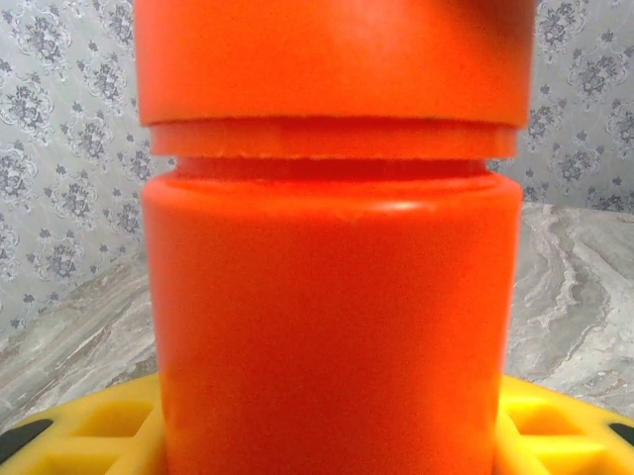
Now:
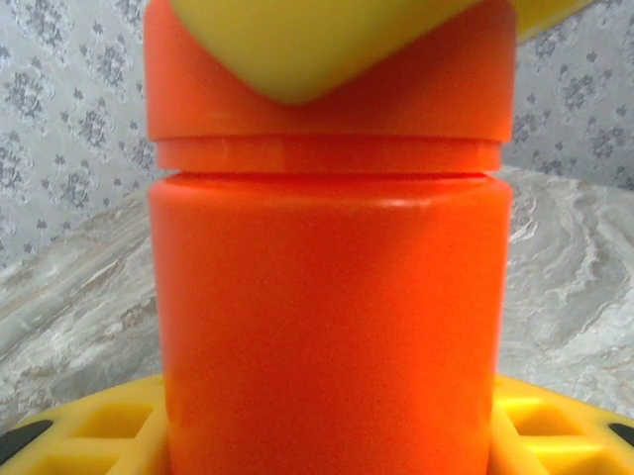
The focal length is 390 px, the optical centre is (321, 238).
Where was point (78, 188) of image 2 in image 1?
[64, 258]
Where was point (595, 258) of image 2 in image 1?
[574, 282]
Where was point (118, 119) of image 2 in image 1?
[101, 188]
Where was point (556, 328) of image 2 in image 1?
[541, 357]
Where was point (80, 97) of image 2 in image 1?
[63, 172]
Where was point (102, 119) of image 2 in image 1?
[85, 190]
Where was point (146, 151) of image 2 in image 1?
[130, 216]
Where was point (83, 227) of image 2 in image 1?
[70, 296]
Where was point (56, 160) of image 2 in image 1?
[41, 234]
